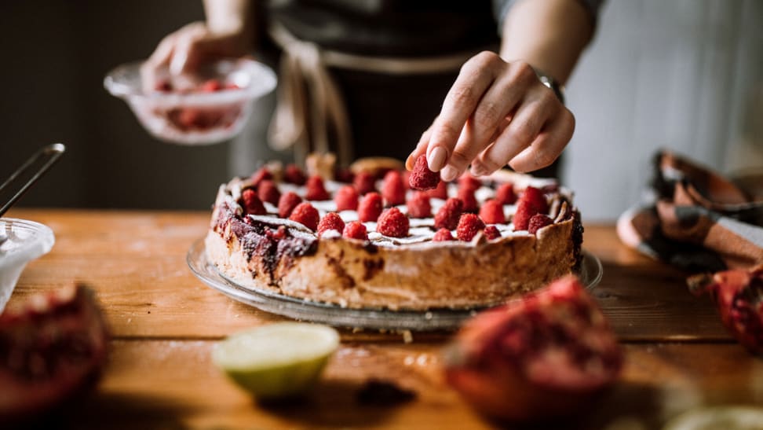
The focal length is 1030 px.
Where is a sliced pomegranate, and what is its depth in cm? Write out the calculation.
Pixel: (534, 355)
Edge pixels: (447, 379), (613, 333)
Apparent size = sqrt((613 - 447)^2 + (379 - 333)^2) = 172 px
Real size: about 8.8 cm
Depth = focal length * real size / apparent size = 1030 * 8.8 / 172 = 52.7 cm
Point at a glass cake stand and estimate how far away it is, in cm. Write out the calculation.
Pixel: (349, 314)
Edge pixels: (192, 270), (597, 283)
Apparent size = sqrt((597 - 192)^2 + (283 - 270)^2) = 405 px
Real size: about 25.4 cm
Depth = focal length * real size / apparent size = 1030 * 25.4 / 405 = 64.6 cm
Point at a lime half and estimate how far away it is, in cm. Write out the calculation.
Pixel: (276, 357)
Edge pixels: (217, 365), (337, 346)
Apparent size = sqrt((337 - 217)^2 + (365 - 346)^2) = 121 px
Real size: about 6.6 cm
Depth = focal length * real size / apparent size = 1030 * 6.6 / 121 = 56.2 cm
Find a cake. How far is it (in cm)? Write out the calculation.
Pixel: (393, 238)
Edge pixels: (208, 232), (578, 241)
Apparent size = sqrt((578 - 208)^2 + (241 - 232)^2) = 370 px
Real size: about 24.9 cm
Depth = focal length * real size / apparent size = 1030 * 24.9 / 370 = 69.3 cm
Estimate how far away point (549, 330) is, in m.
0.529
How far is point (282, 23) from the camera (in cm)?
105.6
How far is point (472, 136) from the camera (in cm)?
65.9
